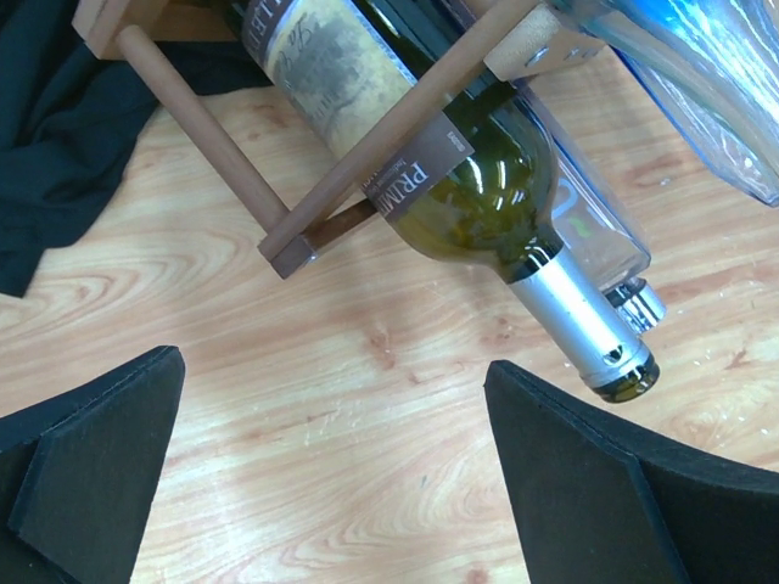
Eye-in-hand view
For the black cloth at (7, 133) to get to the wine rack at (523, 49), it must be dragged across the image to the right.
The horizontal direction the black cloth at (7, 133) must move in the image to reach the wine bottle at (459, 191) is right.
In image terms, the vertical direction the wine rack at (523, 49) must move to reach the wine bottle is down.
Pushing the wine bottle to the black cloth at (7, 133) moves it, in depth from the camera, farther
